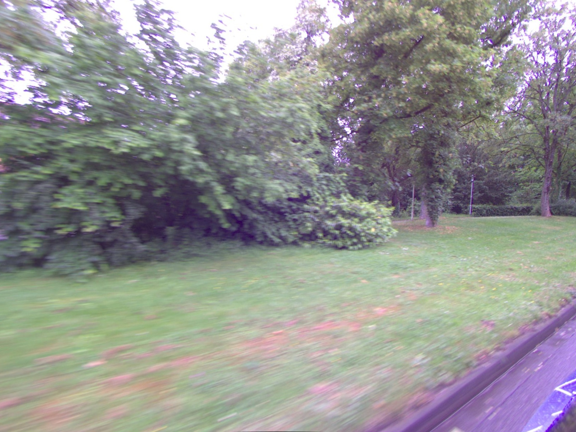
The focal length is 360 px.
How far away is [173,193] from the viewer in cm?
938

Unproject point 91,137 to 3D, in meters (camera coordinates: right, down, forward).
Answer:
(-3.19, -1.22, 5.71)

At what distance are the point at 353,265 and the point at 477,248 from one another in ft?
16.9

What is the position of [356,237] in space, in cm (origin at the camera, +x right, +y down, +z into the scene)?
(198, 60, 1034)

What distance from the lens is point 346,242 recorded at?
10270 millimetres

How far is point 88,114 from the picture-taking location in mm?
5942

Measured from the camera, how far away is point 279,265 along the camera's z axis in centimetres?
745

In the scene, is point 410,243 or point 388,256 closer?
point 388,256

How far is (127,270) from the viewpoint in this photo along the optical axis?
6.57m

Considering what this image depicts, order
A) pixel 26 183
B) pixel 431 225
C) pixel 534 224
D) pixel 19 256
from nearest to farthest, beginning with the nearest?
pixel 26 183 < pixel 19 256 < pixel 431 225 < pixel 534 224

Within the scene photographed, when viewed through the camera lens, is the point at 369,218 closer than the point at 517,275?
No

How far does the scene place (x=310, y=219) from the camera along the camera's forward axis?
35.0ft

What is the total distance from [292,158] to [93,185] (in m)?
6.65

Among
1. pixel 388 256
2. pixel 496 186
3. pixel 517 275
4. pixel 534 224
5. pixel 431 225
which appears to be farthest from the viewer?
pixel 496 186

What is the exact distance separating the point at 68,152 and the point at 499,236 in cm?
1479

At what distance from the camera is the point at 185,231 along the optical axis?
8831 millimetres

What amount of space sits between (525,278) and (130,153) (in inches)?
311

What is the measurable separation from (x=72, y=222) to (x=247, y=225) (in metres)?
4.43

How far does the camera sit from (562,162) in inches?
1178

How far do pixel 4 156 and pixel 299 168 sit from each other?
730 centimetres

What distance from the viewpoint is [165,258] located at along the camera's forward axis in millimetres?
7810

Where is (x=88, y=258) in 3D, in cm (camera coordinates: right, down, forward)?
(-345, 70, 609)

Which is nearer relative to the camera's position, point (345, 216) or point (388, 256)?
point (388, 256)
